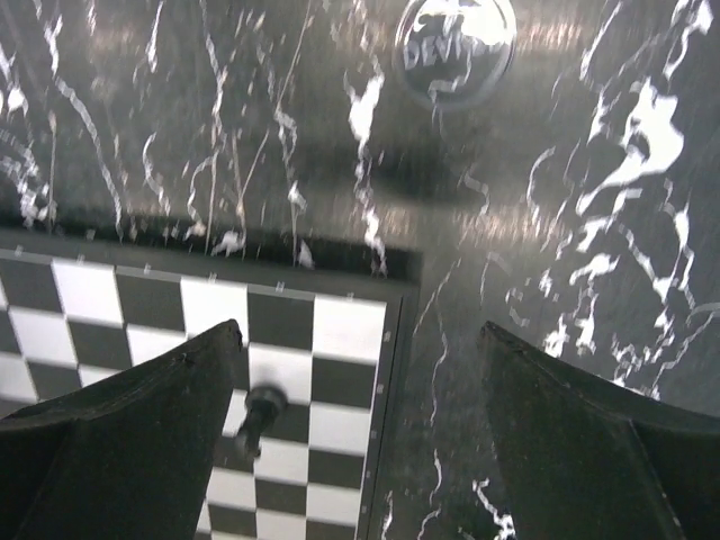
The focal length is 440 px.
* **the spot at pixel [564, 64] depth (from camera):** 182 mm
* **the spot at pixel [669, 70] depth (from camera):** 178 mm
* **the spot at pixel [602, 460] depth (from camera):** 72 mm
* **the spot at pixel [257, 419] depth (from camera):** 241 mm
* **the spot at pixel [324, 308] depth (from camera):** 225 mm
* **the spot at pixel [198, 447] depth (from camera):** 112 mm
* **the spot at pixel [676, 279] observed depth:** 217 mm
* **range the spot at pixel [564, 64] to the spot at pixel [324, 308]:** 153 mm
